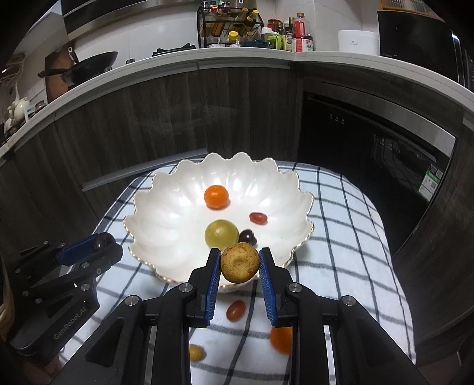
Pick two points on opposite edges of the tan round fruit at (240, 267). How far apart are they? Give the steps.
Physical size: about 2.5 cm
Edges: (238, 242), (242, 283)
Apparent size = sqrt((242 - 238)^2 + (283 - 242)^2) = 41 px
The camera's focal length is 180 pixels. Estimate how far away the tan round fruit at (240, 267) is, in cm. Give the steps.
Distance from the camera = focal length * physical size / apparent size = 180 * 2.5 / 41 = 11.0 cm
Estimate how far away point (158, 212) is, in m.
0.30
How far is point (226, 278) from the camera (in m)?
0.11
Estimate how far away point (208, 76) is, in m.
0.51
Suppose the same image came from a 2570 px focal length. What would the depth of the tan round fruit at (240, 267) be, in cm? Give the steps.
Distance from the camera = focal length * physical size / apparent size = 2570 * 2.5 / 41 = 156.7 cm
